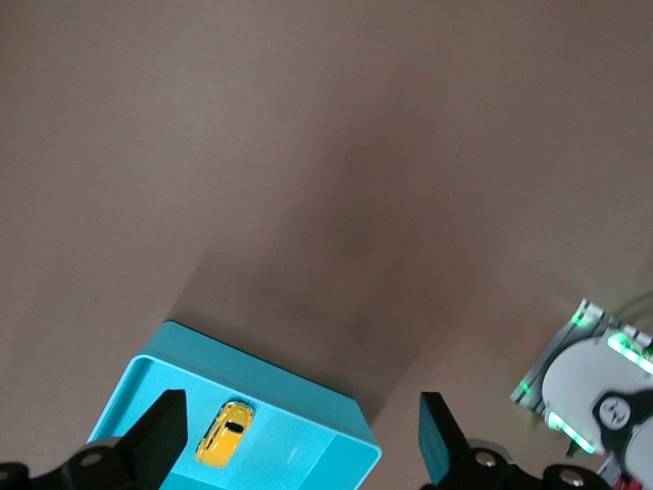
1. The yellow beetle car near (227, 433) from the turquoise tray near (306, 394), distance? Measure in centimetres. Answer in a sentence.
I get 12.7 centimetres.
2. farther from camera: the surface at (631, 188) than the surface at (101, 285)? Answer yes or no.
yes
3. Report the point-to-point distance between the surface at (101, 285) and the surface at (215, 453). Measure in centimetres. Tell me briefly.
Straight line: 28.1 centimetres.
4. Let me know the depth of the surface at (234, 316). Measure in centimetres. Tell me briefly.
52.0 centimetres.
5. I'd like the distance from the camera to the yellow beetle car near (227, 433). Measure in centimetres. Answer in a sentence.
The camera is 54.0 centimetres from the yellow beetle car near (227, 433).
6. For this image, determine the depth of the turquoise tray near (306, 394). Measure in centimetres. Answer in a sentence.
I'd estimate 52.1 centimetres.
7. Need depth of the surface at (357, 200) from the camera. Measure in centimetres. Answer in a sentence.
The depth is 50.0 centimetres.
